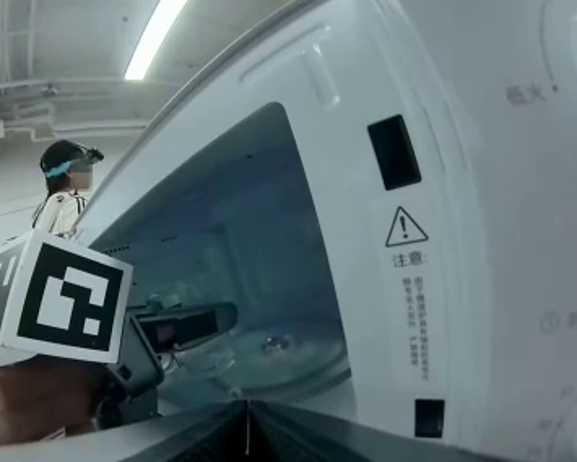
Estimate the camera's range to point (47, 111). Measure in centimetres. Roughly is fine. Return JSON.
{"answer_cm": 190}
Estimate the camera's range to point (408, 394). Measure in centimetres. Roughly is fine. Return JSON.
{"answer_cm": 8}
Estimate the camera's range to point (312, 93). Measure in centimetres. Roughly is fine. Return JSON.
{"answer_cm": 9}
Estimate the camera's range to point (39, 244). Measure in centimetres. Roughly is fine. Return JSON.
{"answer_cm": 9}
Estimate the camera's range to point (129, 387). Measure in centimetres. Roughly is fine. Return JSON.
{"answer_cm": 10}
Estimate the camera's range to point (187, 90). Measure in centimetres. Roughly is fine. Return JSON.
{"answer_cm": 11}
